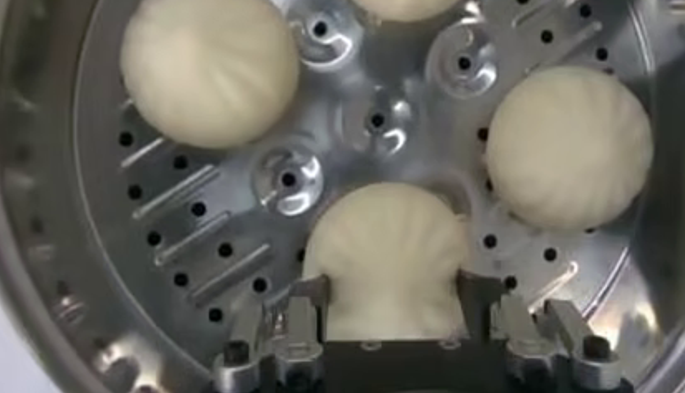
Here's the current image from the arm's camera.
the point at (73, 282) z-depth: 230mm
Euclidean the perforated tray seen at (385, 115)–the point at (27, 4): 154mm
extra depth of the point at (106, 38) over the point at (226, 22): 41mm
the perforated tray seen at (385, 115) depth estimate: 262mm
